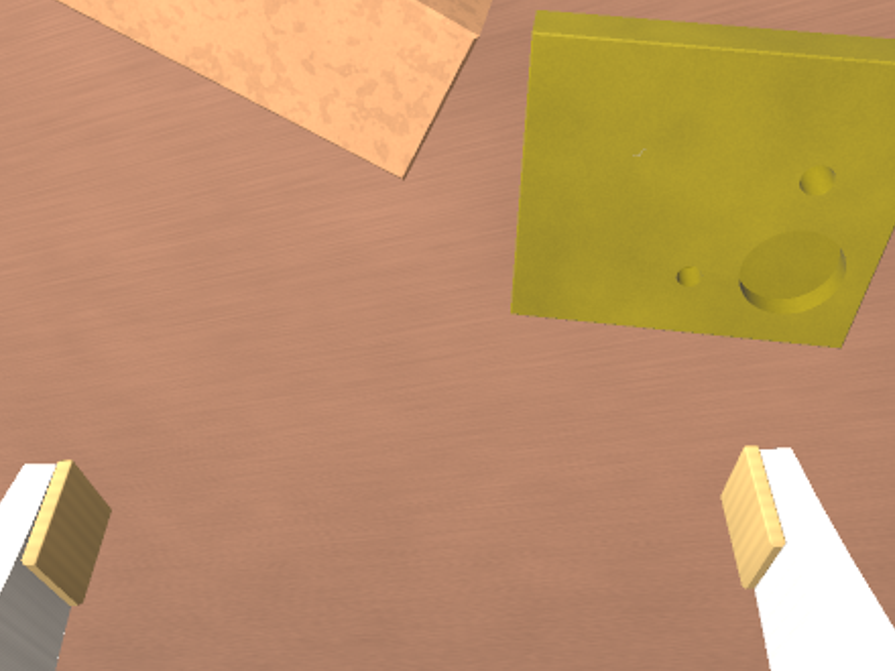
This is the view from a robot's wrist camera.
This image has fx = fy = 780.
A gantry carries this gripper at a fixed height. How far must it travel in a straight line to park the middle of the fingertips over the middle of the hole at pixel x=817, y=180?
9 centimetres
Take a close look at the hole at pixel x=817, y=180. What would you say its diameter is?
1 centimetre
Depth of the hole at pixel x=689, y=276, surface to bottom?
1 centimetre
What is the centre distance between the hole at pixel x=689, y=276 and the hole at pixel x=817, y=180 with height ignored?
4 centimetres
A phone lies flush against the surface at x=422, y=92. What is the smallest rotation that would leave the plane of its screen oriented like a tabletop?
0 degrees
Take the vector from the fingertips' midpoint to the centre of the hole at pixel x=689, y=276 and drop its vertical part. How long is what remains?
7 centimetres
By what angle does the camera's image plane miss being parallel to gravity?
49 degrees
